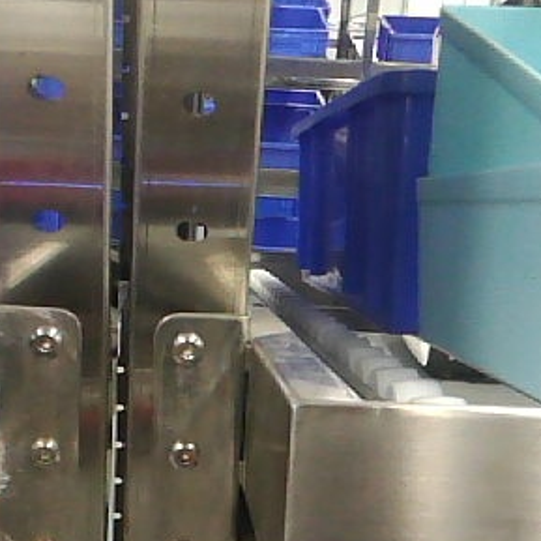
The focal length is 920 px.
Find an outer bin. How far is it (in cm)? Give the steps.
Position in the image: (364, 148)
Endpoints: (352, 302), (367, 82)
Apparent size = sqrt((367 - 352)^2 + (302 - 82)^2) = 221 px
Physical size: about 16.1 cm
Distance = focal length * physical size / apparent size = 920 * 16.1 / 221 = 67.0 cm
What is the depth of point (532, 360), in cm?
31.6
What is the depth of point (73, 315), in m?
0.374
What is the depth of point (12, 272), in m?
0.367
